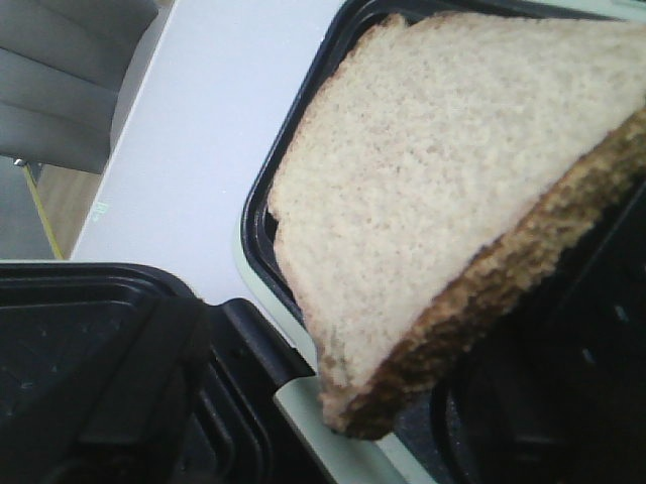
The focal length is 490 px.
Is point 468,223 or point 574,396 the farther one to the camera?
point 468,223

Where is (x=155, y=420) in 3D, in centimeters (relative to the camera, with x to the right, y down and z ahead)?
(-2.5, 3.0, 7.5)

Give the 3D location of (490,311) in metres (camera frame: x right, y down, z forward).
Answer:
(0.036, 0.020, 0.108)

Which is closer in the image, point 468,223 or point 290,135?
point 468,223

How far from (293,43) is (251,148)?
0.250 feet

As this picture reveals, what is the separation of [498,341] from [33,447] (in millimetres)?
78

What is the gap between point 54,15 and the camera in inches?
44.91

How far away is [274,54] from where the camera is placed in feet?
1.15

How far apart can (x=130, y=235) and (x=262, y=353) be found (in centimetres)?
29.4

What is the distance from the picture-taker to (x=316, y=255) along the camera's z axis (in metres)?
0.17

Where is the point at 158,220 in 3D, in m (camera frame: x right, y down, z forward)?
(-0.138, 0.001, 0.414)

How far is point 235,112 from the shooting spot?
1.210 ft

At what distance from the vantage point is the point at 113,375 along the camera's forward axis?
3.18 inches

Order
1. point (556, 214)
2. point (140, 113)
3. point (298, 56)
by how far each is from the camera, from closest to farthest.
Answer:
point (556, 214) → point (298, 56) → point (140, 113)

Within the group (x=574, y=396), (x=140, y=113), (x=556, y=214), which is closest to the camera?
(x=574, y=396)

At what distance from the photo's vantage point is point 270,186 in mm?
228

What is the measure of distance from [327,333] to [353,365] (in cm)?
1.9

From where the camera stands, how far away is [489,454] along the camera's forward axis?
0.08m

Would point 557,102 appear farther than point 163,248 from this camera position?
No

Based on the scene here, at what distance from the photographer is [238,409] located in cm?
16.6

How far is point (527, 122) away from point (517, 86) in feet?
0.04

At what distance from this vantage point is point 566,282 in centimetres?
13.3

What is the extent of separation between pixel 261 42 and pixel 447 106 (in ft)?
0.83
